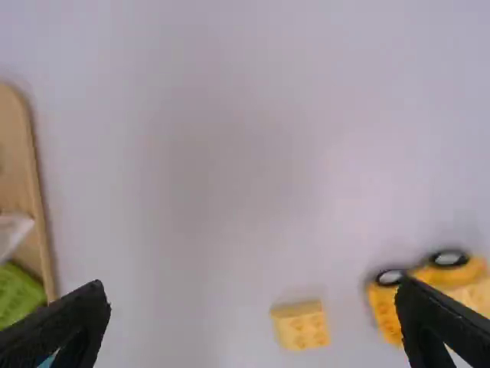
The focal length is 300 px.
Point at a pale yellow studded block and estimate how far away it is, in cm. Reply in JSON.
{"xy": [300, 323], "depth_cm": 26.2}
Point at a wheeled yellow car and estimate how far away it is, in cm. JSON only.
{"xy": [458, 274], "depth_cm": 23.8}
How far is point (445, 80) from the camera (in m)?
0.25
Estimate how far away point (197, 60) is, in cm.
26.0
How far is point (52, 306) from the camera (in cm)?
7.4
